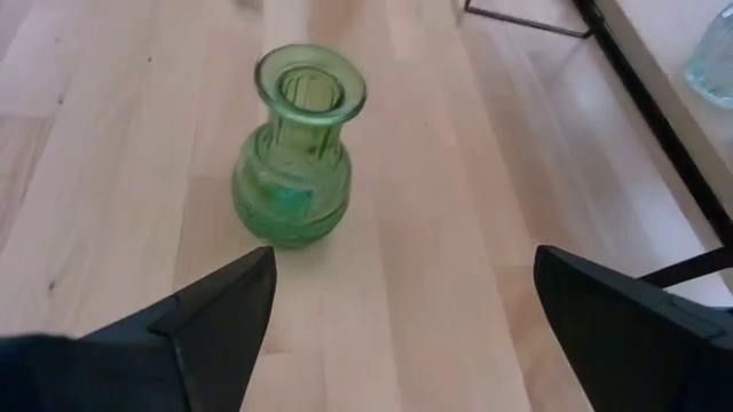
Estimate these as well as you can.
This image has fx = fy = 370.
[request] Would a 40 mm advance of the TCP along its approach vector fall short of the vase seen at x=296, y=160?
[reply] yes
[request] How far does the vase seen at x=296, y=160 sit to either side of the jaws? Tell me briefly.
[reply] Best guess: 47 mm left.
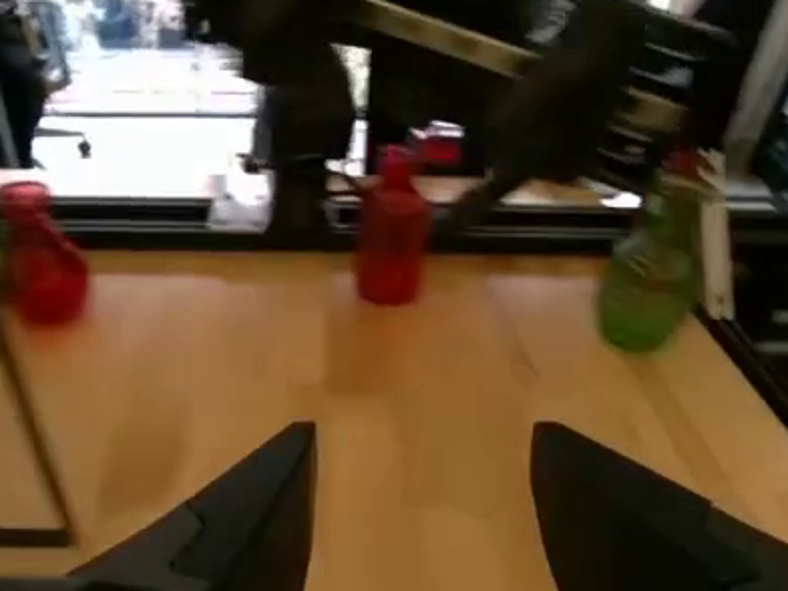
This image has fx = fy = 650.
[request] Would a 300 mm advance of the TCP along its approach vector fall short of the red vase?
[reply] yes
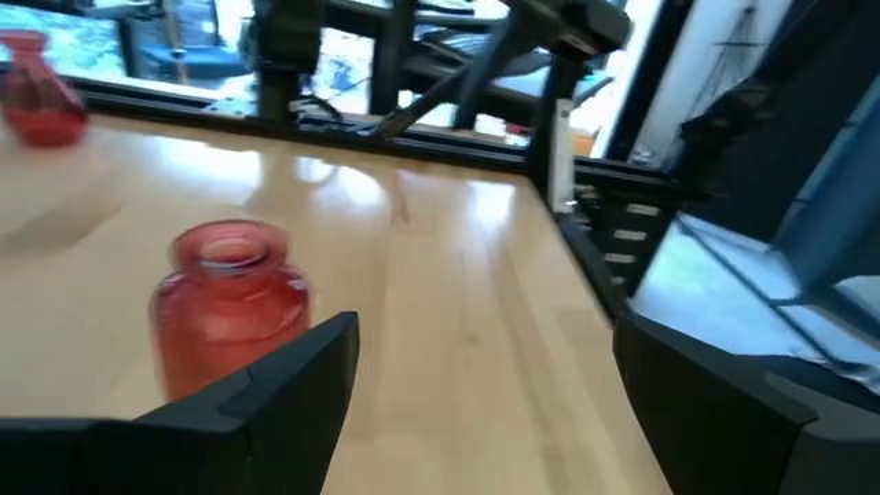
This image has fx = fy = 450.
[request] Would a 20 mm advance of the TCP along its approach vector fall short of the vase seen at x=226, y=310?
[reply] yes
